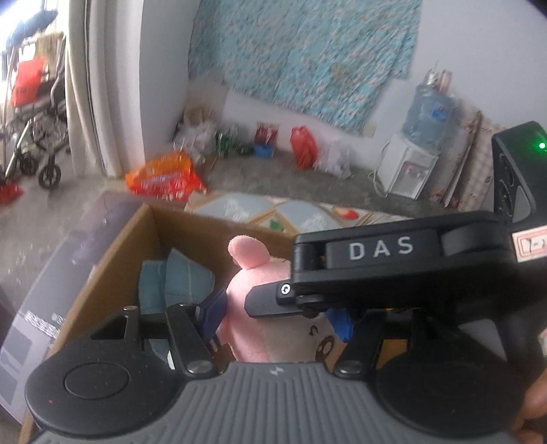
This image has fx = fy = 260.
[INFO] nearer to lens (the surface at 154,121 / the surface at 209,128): The surface at 154,121
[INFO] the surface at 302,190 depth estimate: 1.41 meters
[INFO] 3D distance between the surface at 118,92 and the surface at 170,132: 0.47 meters
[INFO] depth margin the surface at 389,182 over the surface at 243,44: 0.31 meters
